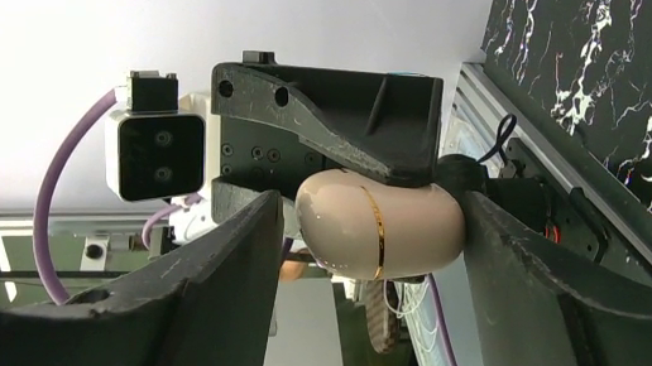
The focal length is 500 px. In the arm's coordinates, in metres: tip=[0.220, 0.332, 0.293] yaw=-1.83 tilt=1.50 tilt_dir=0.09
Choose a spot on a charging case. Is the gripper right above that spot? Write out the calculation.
Charging case: pixel (367, 229)
Spot straight below the gripper: (368, 197)
Offset right in the image ≈ 0.021 m
Offset up in the image ≈ -0.013 m
Image right, in the arm's axes = (cos(yaw), sin(yaw)) = (cos(-1.83), sin(-1.83)) = (-0.256, -0.967)
Image up, in the arm's axes = (-sin(yaw), cos(yaw)) = (0.967, -0.256)
Move = offset right * image right + offset up * image up = 0.021 * (-0.256, -0.967) + (-0.013) * (0.967, -0.256) = (-0.018, -0.017) m
Goal = tip + move = (0.220, 0.332) + (-0.018, -0.017) = (0.202, 0.315) m
Length of the move = sqrt((-0.018)^2 + (-0.017)^2) = 0.025 m
Lined up (within 0.02 m)? 0.025 >= 0.02, so no
